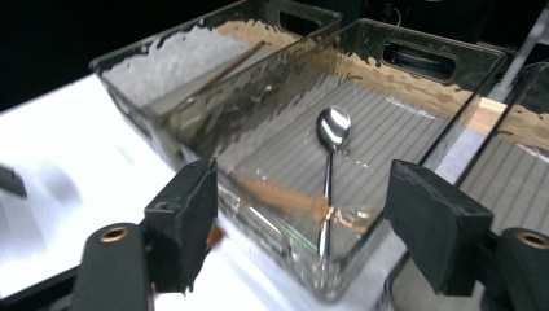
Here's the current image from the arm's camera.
Prompt: What's the 3D distance the point at <38, 276> to the spoon at <330, 147> in centimeters? No need to be exact. Format: JSON
Response: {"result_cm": 28}

Prompt: Check the photo: how much farther is the point at <33, 109> than the spoon at <330, 147> in centimeters? No need to be exact. Format: JSON
Response: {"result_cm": 12}

Prompt: Estimate the camera's range to the point at <38, 276>. (Unit: centimeters) No need to be exact. Format: JSON
Response: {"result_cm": 23}

Prompt: depth from camera for the point at <42, 191>
(Unit: centimeters) No need to be exact. Format: JSON
Response: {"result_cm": 29}

Prompt: Looking from the camera, how much further away is the point at <426, 18> than the point at <73, 134> in centimeters? No need to be exact. Format: JSON
Response: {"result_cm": 106}

Prompt: Please compute the straight-line distance between the point at <73, 134> and the point at <460, 163>. (Unit: centimeters) No need to be exact. Format: JSON
Response: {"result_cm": 44}

